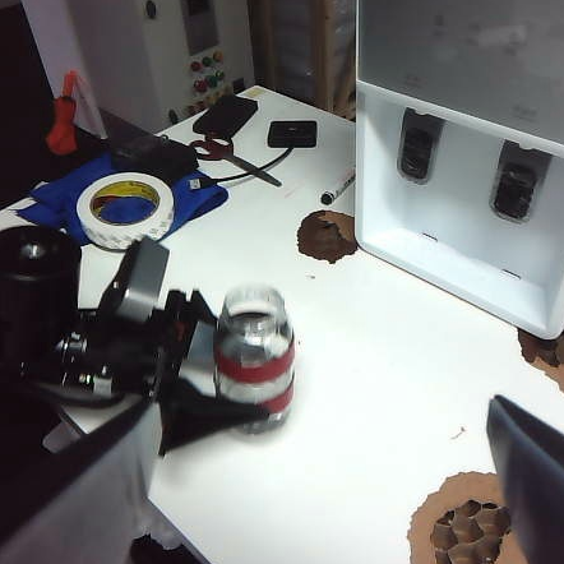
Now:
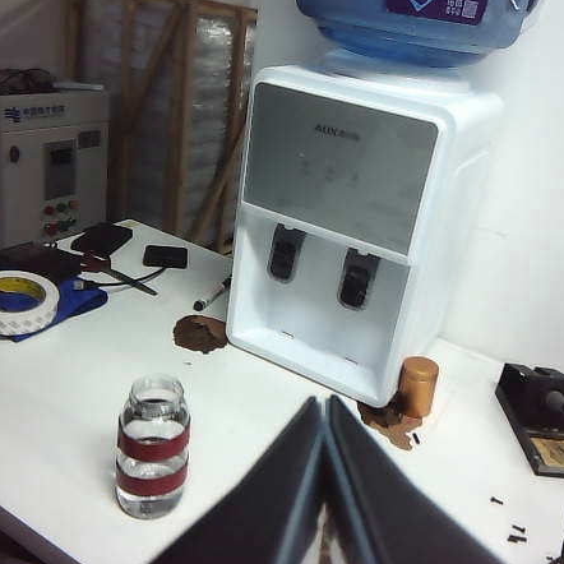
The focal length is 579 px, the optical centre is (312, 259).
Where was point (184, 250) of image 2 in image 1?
[313, 124]
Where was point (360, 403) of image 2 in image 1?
[521, 331]
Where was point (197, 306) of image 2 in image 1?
[325, 199]
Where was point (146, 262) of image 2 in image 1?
[270, 143]
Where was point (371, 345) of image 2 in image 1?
[539, 256]
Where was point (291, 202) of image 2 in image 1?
[422, 79]
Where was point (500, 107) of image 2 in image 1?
out of view
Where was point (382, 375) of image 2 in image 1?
[553, 298]
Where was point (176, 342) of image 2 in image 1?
[300, 248]
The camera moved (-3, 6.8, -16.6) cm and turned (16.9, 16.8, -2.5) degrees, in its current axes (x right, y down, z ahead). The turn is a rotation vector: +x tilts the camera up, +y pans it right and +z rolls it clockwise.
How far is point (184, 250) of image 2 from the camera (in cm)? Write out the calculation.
In image 1: (313, 124)
Lens distortion: small
With the camera's turn undone = (313, 124) rotated by (-16.9, -16.8, 2.5) degrees = (142, 293)
Parallax in y = 293 - 250 = 43 px
Pixels from centre = 293 - 259 = 34 px
Depth = (focal length * move down - pixels from centre * move ahead) / parallax = (579 * 6.8 - 34 * (-16.6)) / 43 = (3937.2 - (-564.4)) / 43 = 4501.6 / 43 = 104.7 cm
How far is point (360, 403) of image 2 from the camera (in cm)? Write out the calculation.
In image 1: (521, 331)
Lens distortion: small
With the camera's turn undone = (521, 331) rotated by (-16.9, -16.8, 2.5) degrees = (344, 513)
Parallax in y = 513 - 403 = 110 px
Pixels from centre = 513 - 259 = 254 px
Depth = (focal length * move down - pixels from centre * move ahead) / parallax = (579 * 6.8 - 254 * (-16.6)) / 110 = (3937.2 - (-4216.4)) / 110 = 8153.6 / 110 = 74.1 cm
